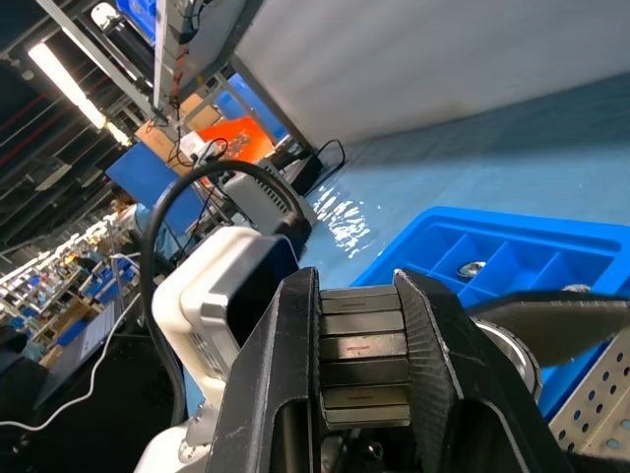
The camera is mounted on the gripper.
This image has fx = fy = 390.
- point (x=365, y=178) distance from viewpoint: 77.1 centimeters
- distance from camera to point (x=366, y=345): 8.7 centimeters
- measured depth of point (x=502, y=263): 31.9 centimeters
